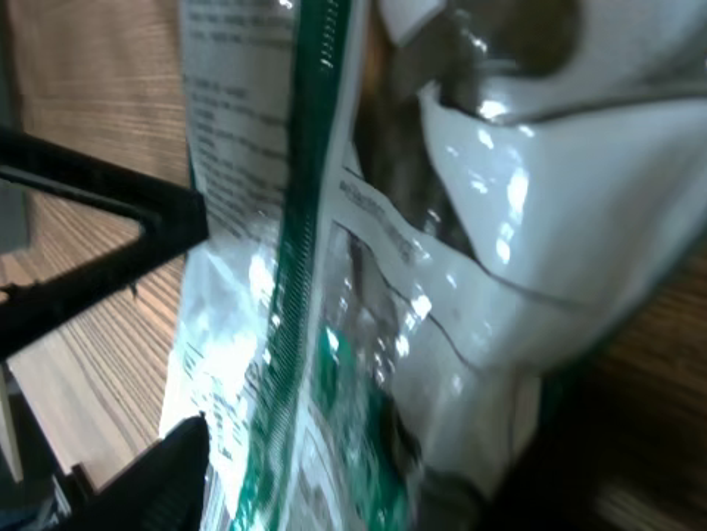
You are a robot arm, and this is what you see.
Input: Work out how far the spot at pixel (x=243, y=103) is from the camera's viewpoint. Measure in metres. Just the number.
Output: 0.126
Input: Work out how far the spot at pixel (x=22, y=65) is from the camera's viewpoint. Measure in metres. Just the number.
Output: 0.265
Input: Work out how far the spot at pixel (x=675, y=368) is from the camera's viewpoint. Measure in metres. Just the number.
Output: 0.068
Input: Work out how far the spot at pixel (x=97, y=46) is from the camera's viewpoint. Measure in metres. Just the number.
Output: 0.184
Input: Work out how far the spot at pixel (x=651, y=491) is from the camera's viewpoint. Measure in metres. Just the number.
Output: 0.073
